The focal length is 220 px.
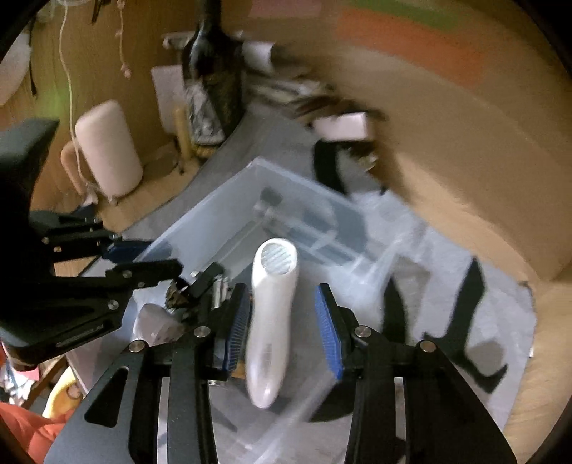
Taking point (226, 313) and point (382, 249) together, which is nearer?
point (226, 313)

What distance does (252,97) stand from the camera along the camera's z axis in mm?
242

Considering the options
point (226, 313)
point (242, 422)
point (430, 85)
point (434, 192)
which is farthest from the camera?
point (434, 192)

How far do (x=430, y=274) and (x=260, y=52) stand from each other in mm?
344

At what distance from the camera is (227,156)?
272 millimetres

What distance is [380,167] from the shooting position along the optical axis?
1.069ft

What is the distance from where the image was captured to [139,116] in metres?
0.301

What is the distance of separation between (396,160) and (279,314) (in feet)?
0.954

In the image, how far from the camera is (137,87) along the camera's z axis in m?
0.257

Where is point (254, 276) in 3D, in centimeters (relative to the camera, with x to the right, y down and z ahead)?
(-2.3, 3.5, 18.8)

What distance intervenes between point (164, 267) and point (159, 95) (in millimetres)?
350

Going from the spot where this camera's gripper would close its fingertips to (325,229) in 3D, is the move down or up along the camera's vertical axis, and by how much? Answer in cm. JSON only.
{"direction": "up", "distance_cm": 4.4}

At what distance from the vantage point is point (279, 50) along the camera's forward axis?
282mm

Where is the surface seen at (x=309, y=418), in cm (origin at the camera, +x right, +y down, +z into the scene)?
(2.4, 15.6, 13.9)

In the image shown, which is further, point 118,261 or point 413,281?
point 413,281

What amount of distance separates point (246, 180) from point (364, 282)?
0.541ft

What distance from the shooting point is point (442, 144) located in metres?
0.231

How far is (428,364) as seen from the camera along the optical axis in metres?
0.054

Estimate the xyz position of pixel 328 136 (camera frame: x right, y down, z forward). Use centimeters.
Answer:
(6.4, -13.4, 27.1)

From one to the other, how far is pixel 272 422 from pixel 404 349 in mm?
144

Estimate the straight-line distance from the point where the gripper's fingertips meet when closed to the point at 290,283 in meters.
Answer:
0.056

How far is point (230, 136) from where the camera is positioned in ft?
0.848

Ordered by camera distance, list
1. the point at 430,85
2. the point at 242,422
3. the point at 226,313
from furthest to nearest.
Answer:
the point at 430,85 > the point at 242,422 > the point at 226,313

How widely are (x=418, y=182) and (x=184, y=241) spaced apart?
336 millimetres

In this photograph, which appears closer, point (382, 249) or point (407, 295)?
point (382, 249)

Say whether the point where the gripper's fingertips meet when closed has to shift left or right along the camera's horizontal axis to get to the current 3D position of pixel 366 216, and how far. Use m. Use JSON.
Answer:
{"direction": "right", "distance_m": 0.073}

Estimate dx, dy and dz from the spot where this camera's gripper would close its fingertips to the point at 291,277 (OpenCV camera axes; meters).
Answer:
(0.008, -0.001, 0.057)
